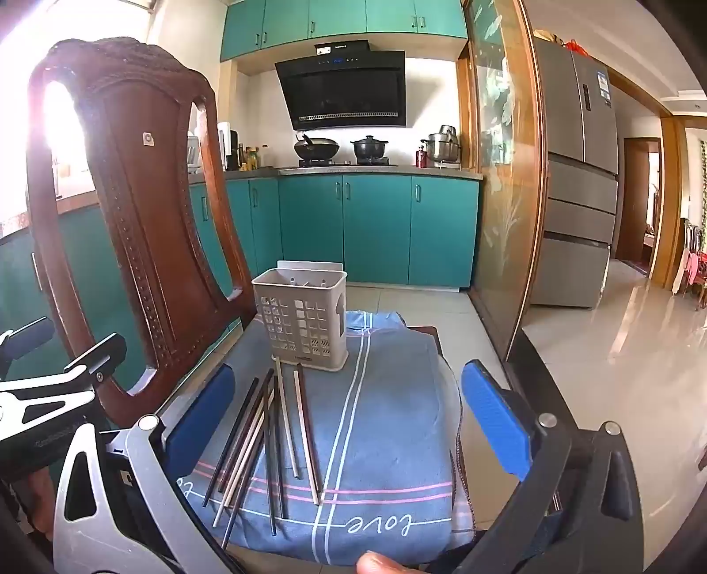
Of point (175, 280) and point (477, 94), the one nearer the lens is point (175, 280).
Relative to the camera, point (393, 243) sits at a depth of 165.3 cm.
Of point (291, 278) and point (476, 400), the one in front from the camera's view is point (476, 400).
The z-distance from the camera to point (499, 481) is 54.3 cm.
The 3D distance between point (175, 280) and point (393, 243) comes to 143.0 cm.
